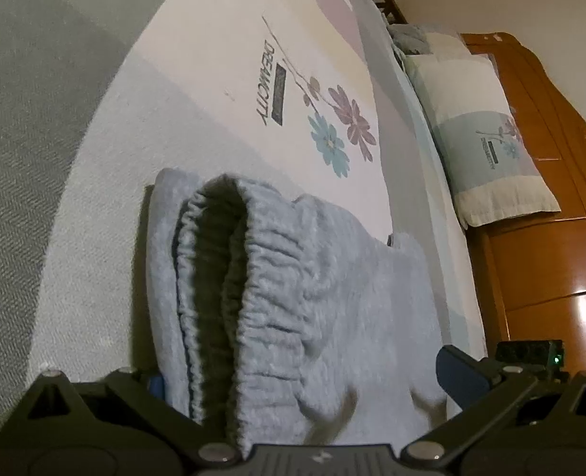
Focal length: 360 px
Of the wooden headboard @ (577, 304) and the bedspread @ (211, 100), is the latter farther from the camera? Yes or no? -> No
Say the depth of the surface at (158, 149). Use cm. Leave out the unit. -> 14.9
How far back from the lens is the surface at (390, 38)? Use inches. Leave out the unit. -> 47.2
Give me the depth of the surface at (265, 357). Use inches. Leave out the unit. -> 4.2
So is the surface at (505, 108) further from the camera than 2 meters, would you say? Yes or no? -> No
